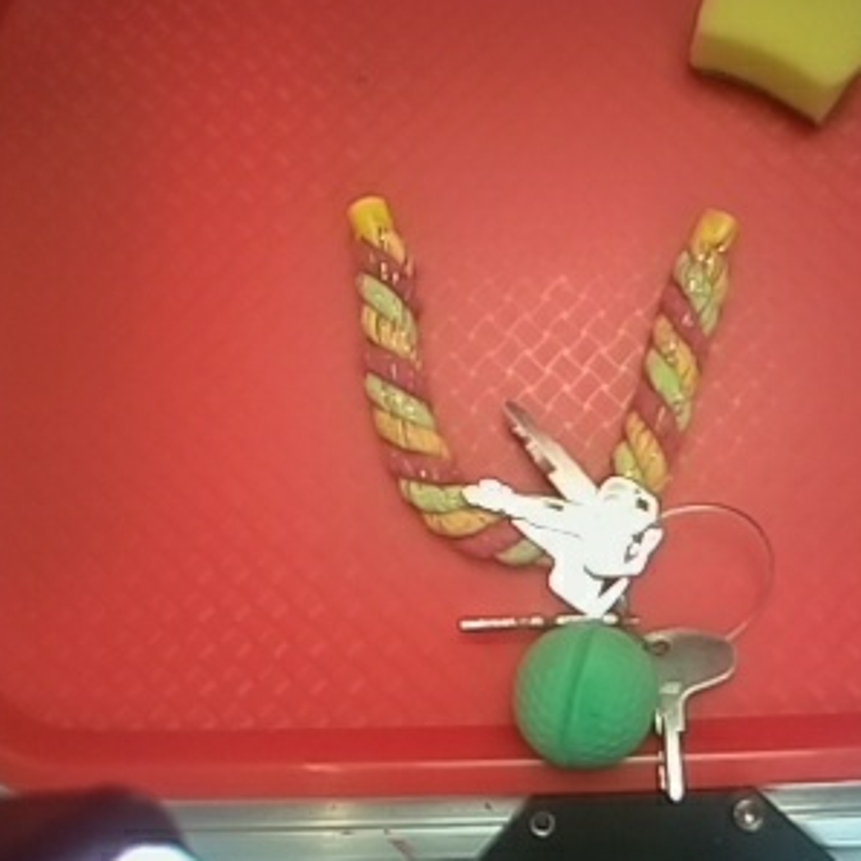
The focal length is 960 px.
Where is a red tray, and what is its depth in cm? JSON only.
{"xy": [119, 160], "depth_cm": 28.8}
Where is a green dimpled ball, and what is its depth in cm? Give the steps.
Pixel: (585, 694)
Edges: (586, 619), (586, 767)
Apparent span = 767 - 619 = 148 px
Real span ~ 3.9 cm
Depth = focal length * real span / apparent span = 960 * 3.9 / 148 = 25.3 cm
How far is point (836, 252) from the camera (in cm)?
29.9
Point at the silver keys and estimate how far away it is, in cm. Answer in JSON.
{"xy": [587, 535], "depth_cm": 27.5}
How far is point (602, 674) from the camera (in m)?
0.251
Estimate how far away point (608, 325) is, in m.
0.293
